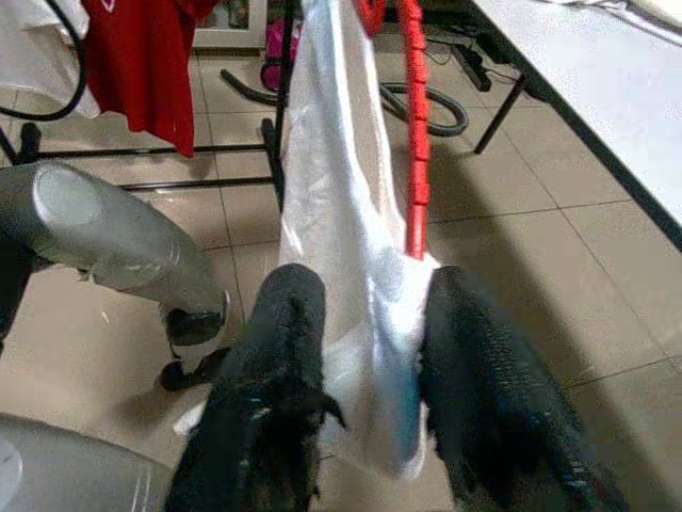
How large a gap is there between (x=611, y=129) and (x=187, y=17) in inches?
30.82

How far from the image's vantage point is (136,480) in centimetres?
35.3

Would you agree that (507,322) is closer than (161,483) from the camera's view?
Yes

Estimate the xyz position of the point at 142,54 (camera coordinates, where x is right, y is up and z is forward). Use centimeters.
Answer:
(-41.6, 40.8, 88.8)

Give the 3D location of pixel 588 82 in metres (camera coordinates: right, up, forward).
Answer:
(0.285, 0.193, 0.490)

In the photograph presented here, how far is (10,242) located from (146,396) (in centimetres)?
58.6

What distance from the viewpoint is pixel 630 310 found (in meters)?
1.184

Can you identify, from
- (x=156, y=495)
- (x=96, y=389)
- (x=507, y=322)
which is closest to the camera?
(x=507, y=322)

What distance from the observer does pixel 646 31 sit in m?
0.625

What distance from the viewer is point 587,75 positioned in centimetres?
50.0

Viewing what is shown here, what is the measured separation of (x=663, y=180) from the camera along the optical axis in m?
0.404

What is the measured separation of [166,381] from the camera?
33.42 inches

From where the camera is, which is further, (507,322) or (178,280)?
(178,280)

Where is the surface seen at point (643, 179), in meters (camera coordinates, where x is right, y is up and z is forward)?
(0.284, 0.066, 0.399)

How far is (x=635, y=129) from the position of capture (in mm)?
449

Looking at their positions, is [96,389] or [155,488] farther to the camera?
[96,389]

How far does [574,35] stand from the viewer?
1.844 feet

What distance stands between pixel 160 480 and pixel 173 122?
0.838 meters

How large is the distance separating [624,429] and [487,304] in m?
1.174

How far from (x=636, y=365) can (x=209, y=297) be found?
1.076m

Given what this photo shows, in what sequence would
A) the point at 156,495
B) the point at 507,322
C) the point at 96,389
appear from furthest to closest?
the point at 96,389
the point at 156,495
the point at 507,322

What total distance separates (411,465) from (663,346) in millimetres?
1374

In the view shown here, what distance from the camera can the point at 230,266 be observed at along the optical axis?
1.055m
